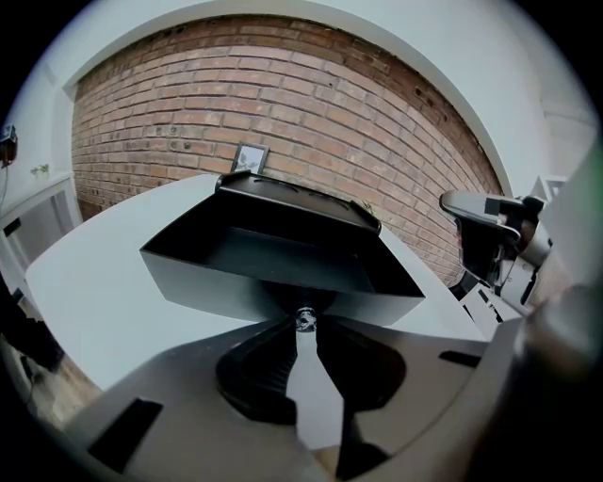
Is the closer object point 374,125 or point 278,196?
point 278,196

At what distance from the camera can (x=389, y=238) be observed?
457 mm

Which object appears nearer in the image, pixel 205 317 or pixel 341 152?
pixel 205 317

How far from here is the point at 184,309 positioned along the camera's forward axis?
0.312 feet

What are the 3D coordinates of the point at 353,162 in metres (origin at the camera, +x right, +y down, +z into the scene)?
(0.188, -0.304, 0.478)

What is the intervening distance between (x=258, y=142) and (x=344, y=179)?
34.5 cm

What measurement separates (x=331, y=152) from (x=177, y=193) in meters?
0.49

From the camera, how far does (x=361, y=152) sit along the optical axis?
0.46 metres

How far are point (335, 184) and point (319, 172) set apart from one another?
79 mm

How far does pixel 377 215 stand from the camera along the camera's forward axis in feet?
1.94

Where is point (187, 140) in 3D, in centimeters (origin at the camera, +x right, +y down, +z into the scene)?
(-44.8, -39.5, 38.5)

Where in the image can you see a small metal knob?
(303, 319)

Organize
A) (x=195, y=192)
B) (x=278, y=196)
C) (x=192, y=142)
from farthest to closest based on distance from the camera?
(x=192, y=142) → (x=195, y=192) → (x=278, y=196)

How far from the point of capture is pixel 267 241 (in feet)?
0.63

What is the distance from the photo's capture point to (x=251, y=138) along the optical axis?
418 millimetres

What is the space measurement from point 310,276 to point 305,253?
0.134ft

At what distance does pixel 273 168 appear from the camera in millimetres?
478

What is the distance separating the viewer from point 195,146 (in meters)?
0.40
